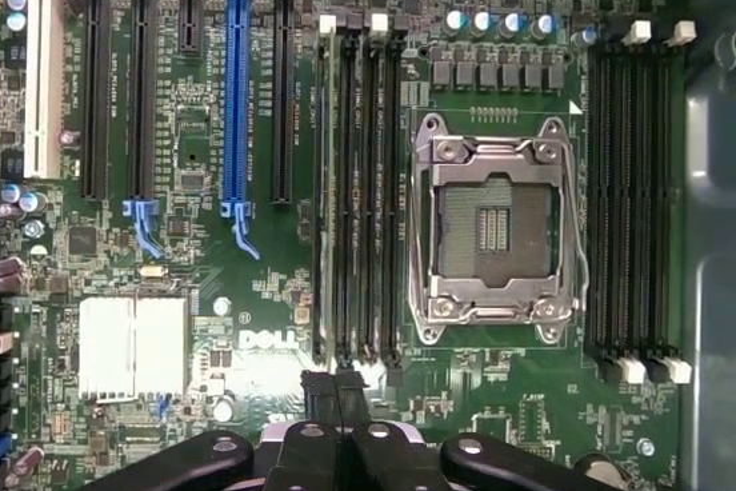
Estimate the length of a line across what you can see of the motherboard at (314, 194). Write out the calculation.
Real size ≈ 30.3 cm
Opposite edges: (2, 197), (679, 191)
Size in the image = √((679 - 2)² + (197 - 191)²) = 677 px
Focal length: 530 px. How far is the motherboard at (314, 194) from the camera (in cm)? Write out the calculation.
Depth = focal length × real size / size in the image = 530 × 30.3 / 677 = 23.7 cm
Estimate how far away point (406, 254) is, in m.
0.235
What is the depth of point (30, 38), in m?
0.216
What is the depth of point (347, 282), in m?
0.234
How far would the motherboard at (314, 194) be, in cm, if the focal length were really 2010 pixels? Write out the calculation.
Depth = focal length × real size / size in the image = 2010 × 30.3 / 677 = 90.0 cm
